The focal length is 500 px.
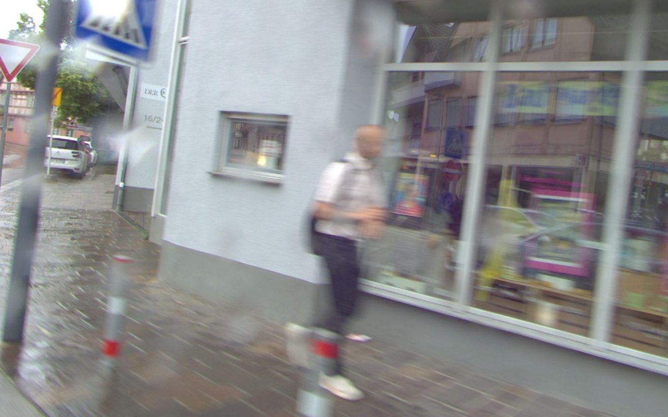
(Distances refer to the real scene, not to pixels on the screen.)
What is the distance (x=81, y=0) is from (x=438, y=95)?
19.5 ft

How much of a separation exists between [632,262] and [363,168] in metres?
2.40

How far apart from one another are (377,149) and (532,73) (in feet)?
5.62

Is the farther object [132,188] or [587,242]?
[132,188]

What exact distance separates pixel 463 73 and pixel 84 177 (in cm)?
2190

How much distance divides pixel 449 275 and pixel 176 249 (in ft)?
10.4

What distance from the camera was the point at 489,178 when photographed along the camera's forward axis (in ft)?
14.4

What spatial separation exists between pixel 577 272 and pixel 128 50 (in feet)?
14.1

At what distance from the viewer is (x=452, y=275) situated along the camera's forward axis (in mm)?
4934

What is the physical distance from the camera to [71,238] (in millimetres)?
8344

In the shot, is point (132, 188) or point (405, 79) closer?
point (405, 79)

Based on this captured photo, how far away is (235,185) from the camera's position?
5.48m

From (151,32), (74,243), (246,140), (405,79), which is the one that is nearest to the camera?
(151,32)

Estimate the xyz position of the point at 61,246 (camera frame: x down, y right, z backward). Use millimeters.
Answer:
(535, -4053, -7695)

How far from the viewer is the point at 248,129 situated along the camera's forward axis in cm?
644

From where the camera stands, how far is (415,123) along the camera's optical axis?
8.36 meters

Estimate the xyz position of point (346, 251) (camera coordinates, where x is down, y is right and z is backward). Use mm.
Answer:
(287, 93, -3503)

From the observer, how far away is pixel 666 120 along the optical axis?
363 centimetres

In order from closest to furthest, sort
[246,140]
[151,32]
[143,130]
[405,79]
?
[151,32], [405,79], [246,140], [143,130]

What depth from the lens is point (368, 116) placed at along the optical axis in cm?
506

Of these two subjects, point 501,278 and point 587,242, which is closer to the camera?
point 587,242

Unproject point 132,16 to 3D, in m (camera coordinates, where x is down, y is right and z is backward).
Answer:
(-1.58, -1.72, -4.31)

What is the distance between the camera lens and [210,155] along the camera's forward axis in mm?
5732
